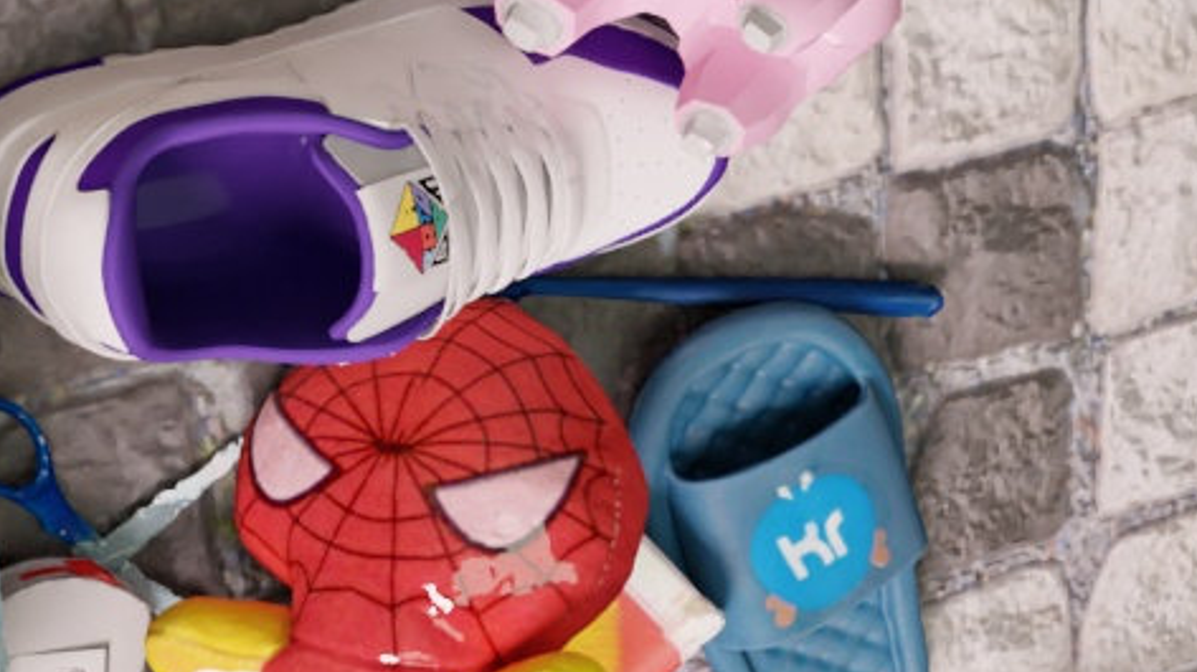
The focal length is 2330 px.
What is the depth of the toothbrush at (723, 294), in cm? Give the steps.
Edge pixels: (510, 286), (942, 301)
Real size across the view: about 14.5 cm
Size in pixels = sqrt((942 - 510)^2 + (301 - 286)^2) = 432 px
Depth = focal length * real size / size in pixels = 2330 * 14.5 / 432 = 78.2 cm
